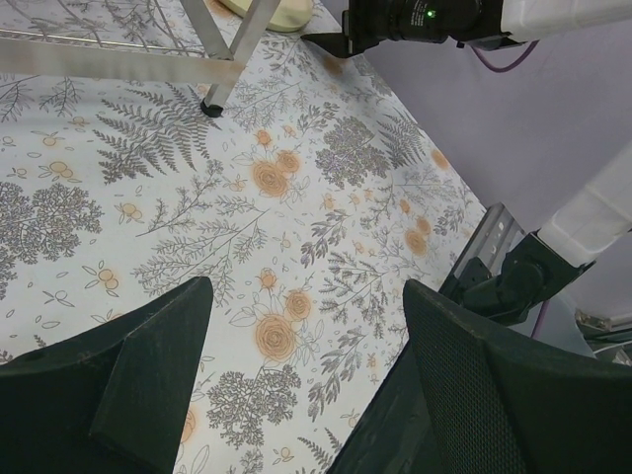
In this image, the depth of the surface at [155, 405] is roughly 98mm.
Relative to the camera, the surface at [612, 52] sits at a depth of 520mm.
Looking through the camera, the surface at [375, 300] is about 428mm away.
